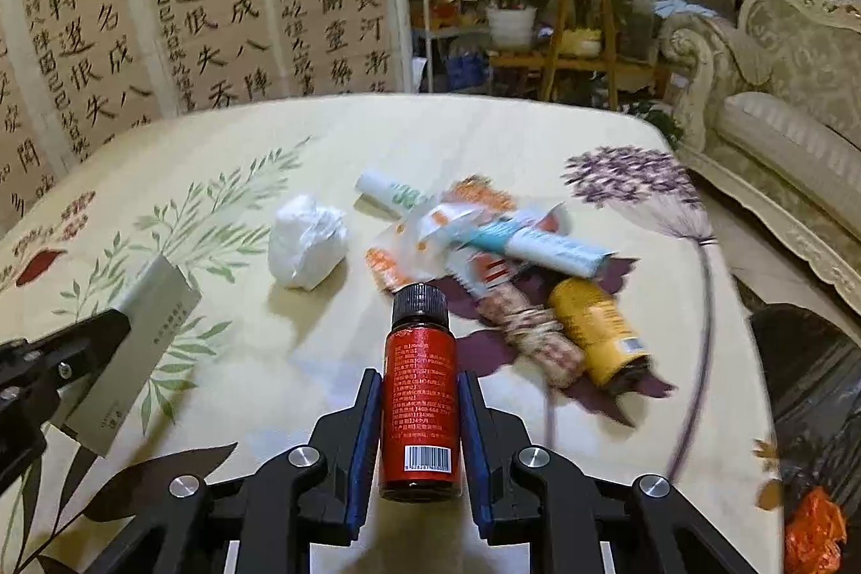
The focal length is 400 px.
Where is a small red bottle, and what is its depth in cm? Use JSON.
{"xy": [420, 404], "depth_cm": 10.6}
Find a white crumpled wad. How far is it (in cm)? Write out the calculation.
Location: (308, 240)
Endpoints: (302, 290), (313, 198)
Apparent size = √((313 − 302)² + (290 − 198)²) = 93 px
Actual size ≈ 4.7 cm
Distance from the camera = focal length × actual size / apparent size = 400 × 4.7 / 93 = 20.2 cm
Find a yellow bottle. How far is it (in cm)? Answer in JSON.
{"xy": [597, 330], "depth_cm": 14.4}
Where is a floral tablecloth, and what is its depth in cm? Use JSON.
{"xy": [176, 179], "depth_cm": 31.7}
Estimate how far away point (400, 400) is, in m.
0.108
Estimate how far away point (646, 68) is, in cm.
97.4
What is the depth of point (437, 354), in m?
0.118
